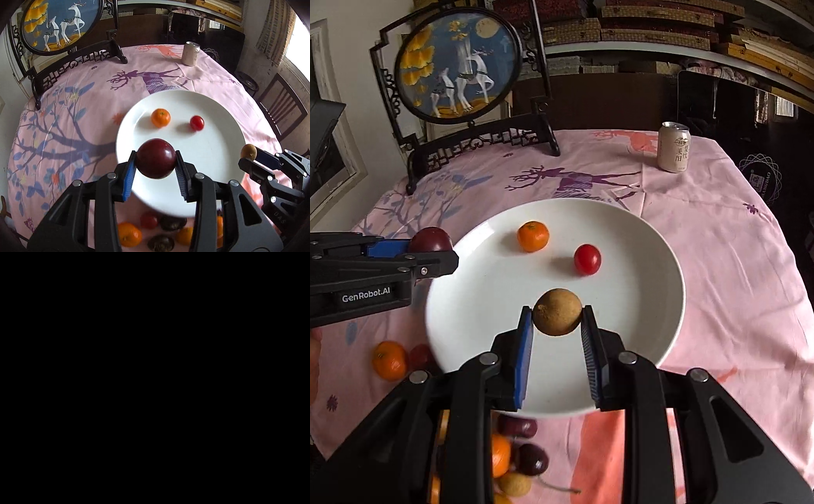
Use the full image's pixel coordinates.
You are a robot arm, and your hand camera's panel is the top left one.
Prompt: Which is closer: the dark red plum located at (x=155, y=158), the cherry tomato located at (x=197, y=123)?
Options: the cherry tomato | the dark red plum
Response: the dark red plum

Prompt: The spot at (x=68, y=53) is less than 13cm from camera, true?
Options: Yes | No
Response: No

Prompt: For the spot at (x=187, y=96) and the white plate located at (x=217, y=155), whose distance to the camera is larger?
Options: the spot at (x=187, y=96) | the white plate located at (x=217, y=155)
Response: the spot at (x=187, y=96)

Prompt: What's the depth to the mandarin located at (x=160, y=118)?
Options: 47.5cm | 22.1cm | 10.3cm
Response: 22.1cm

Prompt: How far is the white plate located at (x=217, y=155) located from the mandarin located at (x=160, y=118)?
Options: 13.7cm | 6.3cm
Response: 13.7cm

